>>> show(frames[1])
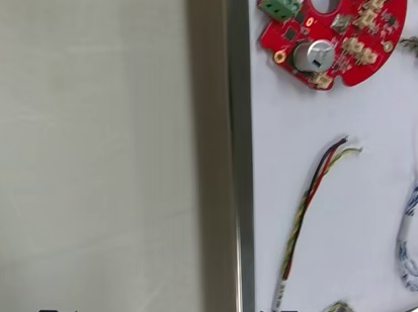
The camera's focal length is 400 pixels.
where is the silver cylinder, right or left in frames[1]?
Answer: right
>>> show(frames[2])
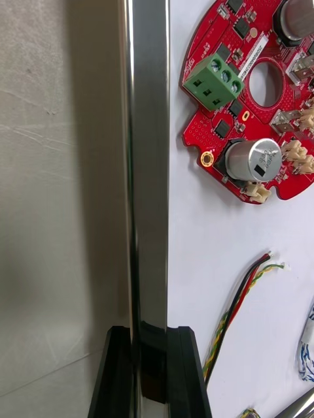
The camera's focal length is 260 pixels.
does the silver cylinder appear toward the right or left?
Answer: right
